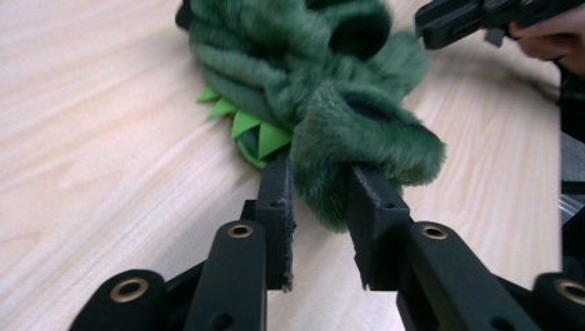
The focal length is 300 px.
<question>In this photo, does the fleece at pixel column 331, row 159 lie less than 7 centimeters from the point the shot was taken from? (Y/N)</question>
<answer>N.</answer>
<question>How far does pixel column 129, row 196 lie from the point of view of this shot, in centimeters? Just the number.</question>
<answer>14.7</answer>
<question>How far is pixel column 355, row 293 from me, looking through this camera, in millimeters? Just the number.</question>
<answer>146</answer>
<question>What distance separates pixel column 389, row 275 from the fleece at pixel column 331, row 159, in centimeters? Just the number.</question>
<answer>4.1</answer>
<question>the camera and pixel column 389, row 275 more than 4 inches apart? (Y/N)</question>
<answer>N.</answer>
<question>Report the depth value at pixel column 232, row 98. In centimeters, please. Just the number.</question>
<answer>18.2</answer>
